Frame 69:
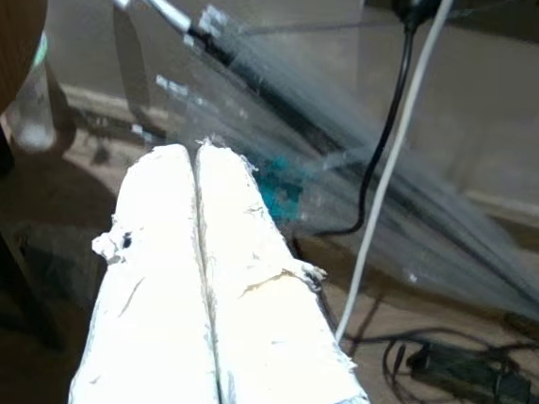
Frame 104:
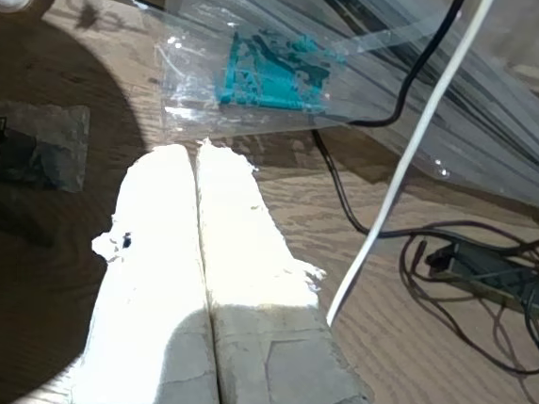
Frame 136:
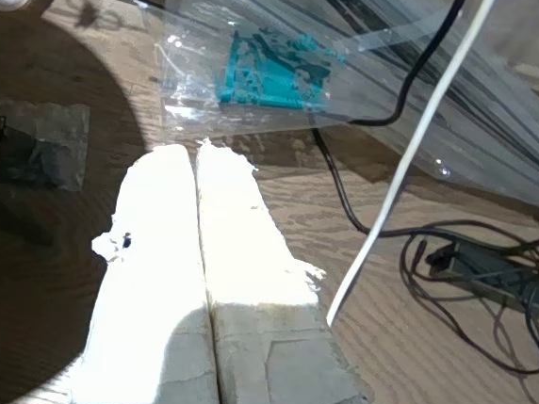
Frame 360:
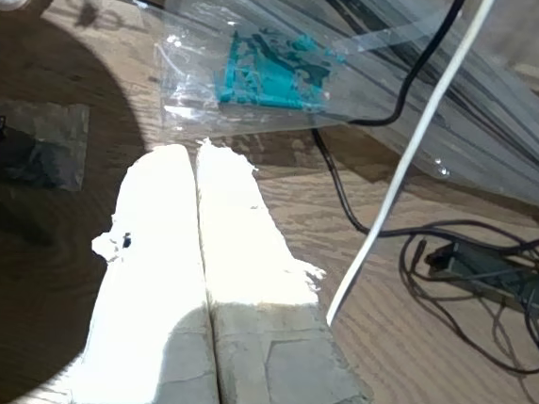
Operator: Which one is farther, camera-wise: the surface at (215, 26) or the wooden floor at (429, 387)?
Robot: the wooden floor at (429, 387)
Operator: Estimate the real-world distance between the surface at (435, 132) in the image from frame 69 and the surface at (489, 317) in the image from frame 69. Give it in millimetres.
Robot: 246 mm
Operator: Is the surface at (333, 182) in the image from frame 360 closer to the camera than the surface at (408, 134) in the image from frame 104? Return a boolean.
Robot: false
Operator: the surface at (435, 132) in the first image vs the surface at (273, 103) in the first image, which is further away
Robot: the surface at (435, 132) in the first image
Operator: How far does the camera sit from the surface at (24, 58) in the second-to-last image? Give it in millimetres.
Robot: 690 mm
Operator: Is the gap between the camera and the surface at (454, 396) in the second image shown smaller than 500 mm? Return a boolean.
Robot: false
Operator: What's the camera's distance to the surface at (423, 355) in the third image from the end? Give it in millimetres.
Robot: 693 mm
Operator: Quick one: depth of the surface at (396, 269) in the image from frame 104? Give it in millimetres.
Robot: 706 mm
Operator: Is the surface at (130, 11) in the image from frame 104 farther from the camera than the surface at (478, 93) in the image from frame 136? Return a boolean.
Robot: true
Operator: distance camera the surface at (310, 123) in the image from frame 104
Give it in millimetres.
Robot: 597 mm
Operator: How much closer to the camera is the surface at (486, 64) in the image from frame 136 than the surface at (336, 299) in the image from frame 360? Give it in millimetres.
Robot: 108 mm
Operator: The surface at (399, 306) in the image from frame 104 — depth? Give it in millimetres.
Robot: 699 mm
